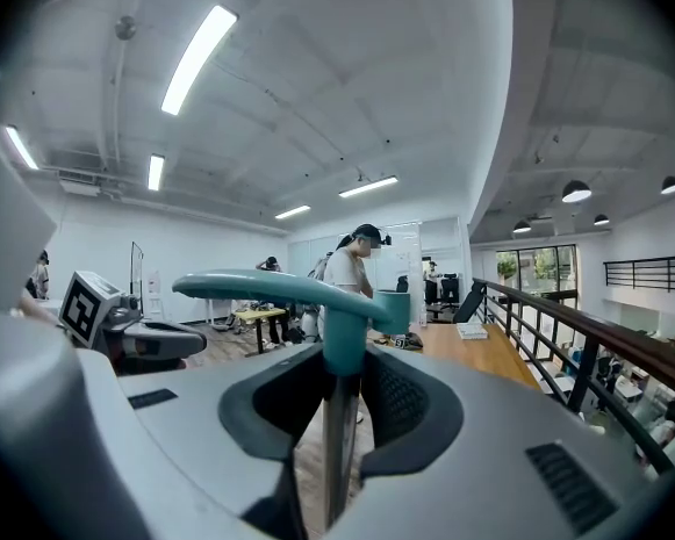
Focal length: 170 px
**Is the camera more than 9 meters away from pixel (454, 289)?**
no

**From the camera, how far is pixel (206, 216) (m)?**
3.86 meters

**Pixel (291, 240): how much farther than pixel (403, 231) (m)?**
2.25 meters

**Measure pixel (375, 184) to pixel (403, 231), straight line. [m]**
1.46 meters

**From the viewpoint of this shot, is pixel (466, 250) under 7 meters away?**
yes

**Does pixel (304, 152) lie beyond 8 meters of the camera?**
no

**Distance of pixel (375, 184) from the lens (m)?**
2.96 meters

